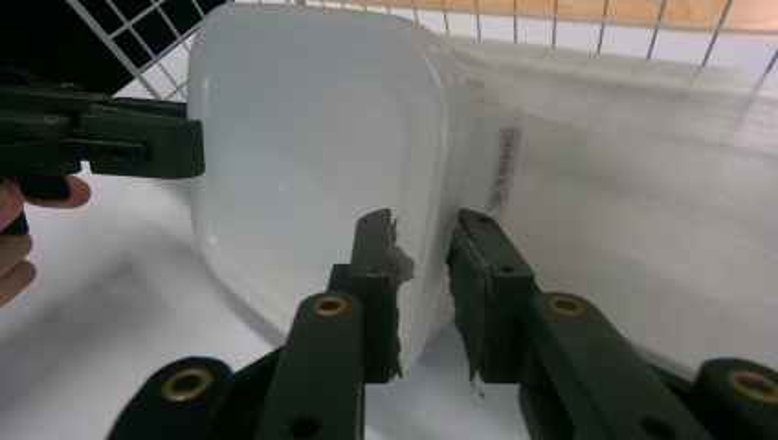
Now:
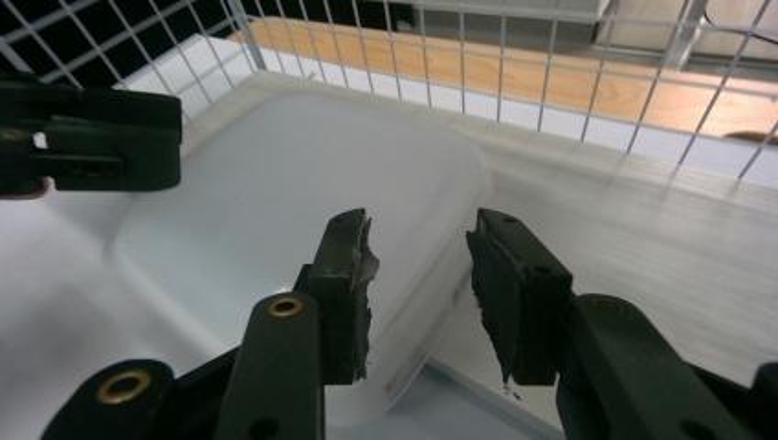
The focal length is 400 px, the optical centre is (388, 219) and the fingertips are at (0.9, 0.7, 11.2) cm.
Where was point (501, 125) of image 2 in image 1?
[557, 51]
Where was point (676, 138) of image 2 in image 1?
[764, 41]
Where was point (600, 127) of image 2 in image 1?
[671, 40]
